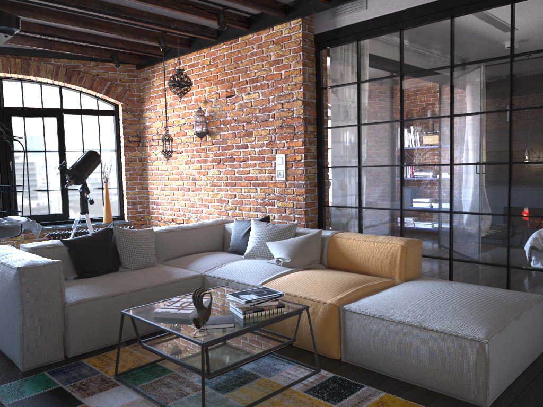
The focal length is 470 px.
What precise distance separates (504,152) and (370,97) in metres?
1.23

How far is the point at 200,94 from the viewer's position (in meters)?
5.48

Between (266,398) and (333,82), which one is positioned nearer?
(266,398)

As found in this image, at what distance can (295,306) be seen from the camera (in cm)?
268

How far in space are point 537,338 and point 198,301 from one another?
2033 millimetres

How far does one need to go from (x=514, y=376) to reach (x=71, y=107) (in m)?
43.3

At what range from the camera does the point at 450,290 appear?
9.66 feet

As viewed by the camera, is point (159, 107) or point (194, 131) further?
point (159, 107)

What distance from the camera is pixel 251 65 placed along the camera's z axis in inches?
191

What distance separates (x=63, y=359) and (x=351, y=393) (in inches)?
73.0

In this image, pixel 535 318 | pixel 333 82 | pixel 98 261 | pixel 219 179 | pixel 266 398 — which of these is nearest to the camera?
pixel 266 398

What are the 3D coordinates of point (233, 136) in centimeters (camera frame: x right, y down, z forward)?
(-42, -76, 513)

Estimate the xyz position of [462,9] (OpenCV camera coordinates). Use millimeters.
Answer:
(1420, -1470, 3502)

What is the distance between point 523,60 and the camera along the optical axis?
3.25 m

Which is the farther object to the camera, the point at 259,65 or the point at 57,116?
the point at 57,116

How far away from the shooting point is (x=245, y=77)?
16.2ft

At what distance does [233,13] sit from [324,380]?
356cm

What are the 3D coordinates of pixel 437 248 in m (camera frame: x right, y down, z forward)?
(1.34, 0.34, 3.80)

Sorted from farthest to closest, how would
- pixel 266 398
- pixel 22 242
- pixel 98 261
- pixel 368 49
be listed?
1. pixel 22 242
2. pixel 368 49
3. pixel 98 261
4. pixel 266 398

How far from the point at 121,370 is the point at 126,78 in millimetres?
4574

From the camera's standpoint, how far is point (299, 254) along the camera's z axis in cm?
375

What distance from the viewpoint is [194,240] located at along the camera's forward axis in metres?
4.53

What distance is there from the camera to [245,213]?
16.7ft
